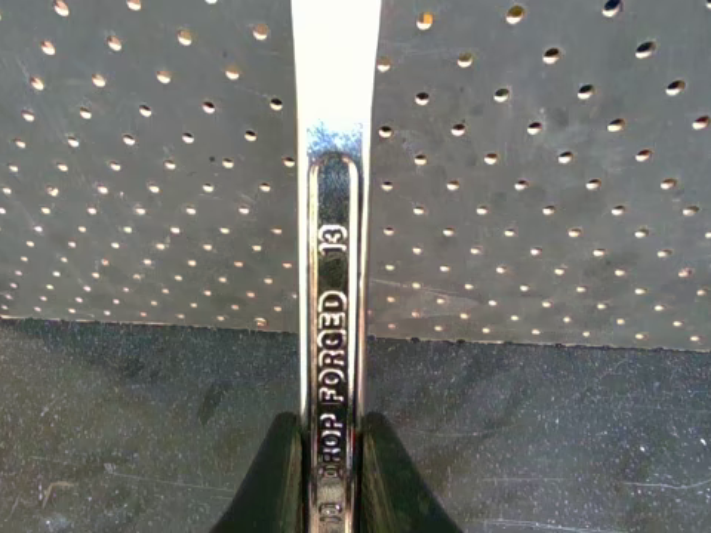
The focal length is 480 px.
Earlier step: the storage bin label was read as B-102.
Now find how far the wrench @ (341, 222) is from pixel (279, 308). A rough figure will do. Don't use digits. Eight inches
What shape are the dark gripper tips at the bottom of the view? They are tapered, narrowing towards the top like wedges.
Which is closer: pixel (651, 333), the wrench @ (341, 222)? The wrench @ (341, 222)
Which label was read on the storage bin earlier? The storage bin label was read as B-102.
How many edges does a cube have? Twelve edges
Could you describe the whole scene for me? A shiny metal tool with raised lettering stands upright between two dark gripper fingers. Behind it is a grey panel full of small holes, and below that is a dark, speckled and scratched surface.
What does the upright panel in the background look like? It is a grey panel covered with rows of small round holes.
